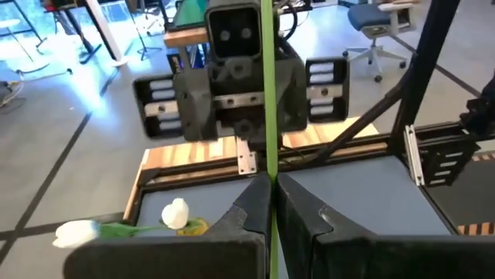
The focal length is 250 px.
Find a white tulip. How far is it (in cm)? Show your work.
Location: (174, 213)
Edge pixels: (162, 213), (188, 213)
Span in the image = 188 - 162 = 26 px
Real span: about 3.2 cm
Depth = focal length * real span / span in the image = 250 * 3.2 / 26 = 30.8 cm
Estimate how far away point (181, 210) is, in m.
0.310
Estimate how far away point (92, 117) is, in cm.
268.2
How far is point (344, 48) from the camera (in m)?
3.050
